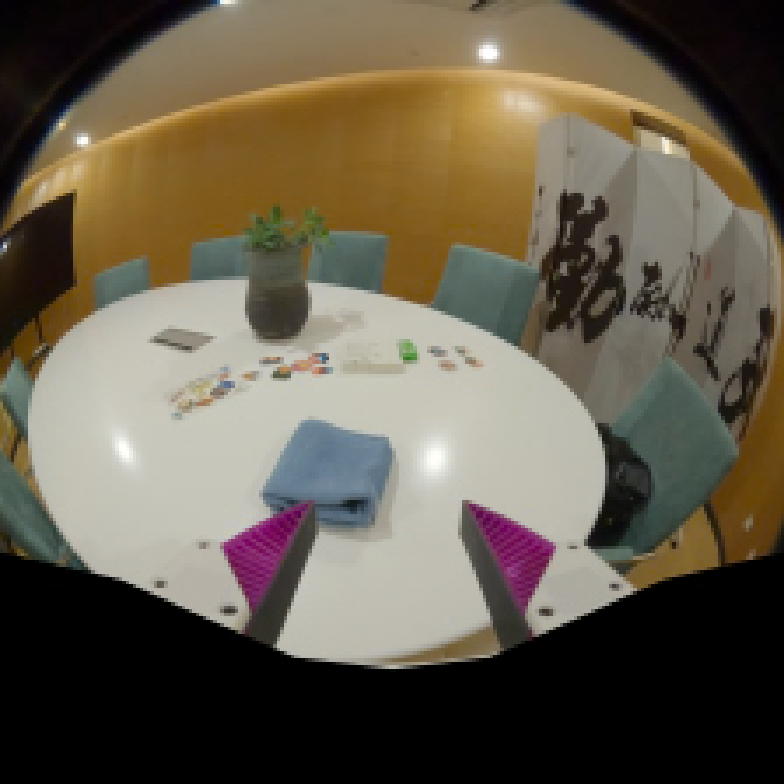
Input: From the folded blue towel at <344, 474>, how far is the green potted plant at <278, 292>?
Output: ~22.4 inches
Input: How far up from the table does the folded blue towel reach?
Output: ~2.5 inches
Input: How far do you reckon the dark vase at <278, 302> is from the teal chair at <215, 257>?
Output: ~51.4 inches
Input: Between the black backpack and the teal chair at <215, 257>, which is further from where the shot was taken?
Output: the teal chair
